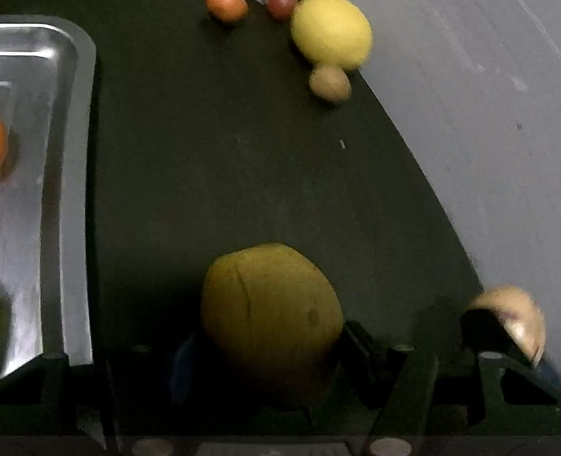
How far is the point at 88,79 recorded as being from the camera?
179mm

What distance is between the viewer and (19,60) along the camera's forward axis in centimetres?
17.8

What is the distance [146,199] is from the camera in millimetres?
187

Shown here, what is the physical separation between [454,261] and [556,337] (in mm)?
99

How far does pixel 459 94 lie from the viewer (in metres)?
0.252

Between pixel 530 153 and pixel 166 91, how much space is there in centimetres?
23.0

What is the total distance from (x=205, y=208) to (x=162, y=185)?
0.98 inches

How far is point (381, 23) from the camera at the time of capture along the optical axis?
28.1 centimetres

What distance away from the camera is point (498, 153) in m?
0.243

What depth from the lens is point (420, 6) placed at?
0.818 feet

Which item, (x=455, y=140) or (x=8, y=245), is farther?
(x=455, y=140)

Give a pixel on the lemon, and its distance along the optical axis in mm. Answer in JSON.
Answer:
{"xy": [331, 30], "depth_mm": 247}

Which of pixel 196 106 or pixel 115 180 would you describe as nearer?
pixel 115 180

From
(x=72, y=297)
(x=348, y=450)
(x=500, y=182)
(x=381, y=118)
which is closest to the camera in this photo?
(x=348, y=450)

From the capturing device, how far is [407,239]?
25.8 cm

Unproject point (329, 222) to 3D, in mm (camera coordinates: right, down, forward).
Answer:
(28, -3, 232)

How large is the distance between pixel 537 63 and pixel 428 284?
0.161m

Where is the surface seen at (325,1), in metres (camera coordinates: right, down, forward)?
(0.031, -0.157, 0.249)
